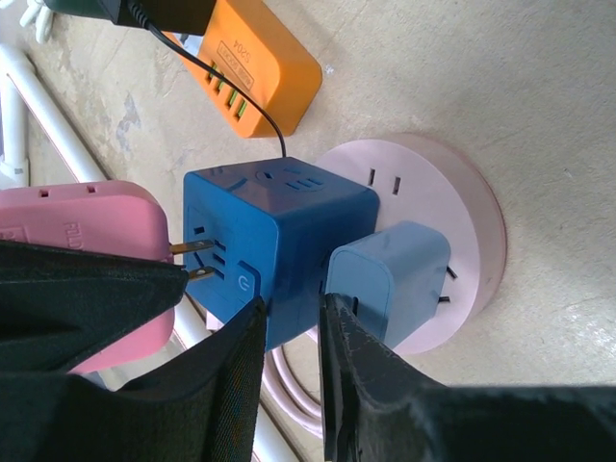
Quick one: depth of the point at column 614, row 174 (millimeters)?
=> about 141 mm
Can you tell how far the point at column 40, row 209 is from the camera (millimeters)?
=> about 120 mm
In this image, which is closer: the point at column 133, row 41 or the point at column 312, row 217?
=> the point at column 312, row 217
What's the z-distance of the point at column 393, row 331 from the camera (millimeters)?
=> about 141 mm
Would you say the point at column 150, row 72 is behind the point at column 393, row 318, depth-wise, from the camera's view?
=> yes
